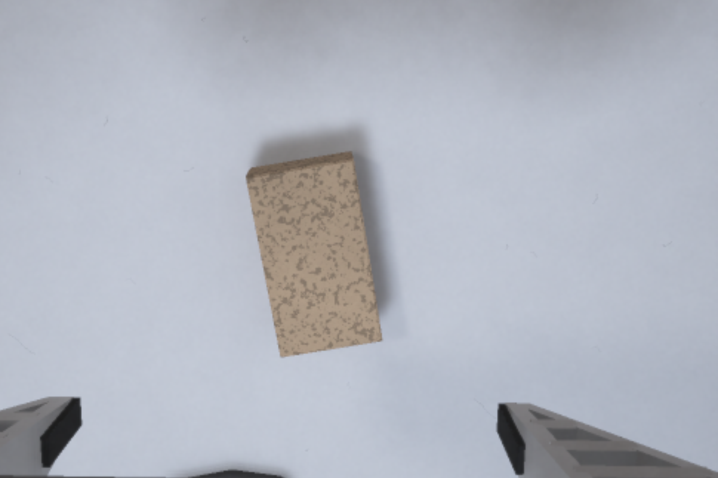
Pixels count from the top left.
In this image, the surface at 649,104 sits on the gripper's right.
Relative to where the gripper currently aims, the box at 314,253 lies 0.0 inches to the right and 0.3 inches up.
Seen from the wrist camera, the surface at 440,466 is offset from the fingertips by 2.0 inches to the right.
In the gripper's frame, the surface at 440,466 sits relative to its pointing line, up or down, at 3.4 inches down.
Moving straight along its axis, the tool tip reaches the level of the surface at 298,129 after 5.1 inches.
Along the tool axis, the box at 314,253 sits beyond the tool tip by 4.4 inches.
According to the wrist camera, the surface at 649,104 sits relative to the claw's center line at 2.3 inches up.
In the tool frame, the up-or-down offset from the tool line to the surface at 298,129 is 2.0 inches up.
